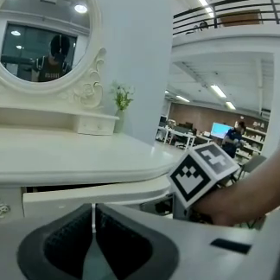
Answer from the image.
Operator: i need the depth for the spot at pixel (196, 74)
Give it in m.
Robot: 3.818
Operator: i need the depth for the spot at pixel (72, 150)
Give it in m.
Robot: 0.305
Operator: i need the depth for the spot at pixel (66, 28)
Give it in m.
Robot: 0.422
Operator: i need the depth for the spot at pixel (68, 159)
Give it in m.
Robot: 0.247
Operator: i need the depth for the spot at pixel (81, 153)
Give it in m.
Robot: 0.302
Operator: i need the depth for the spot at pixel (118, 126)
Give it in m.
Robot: 0.681
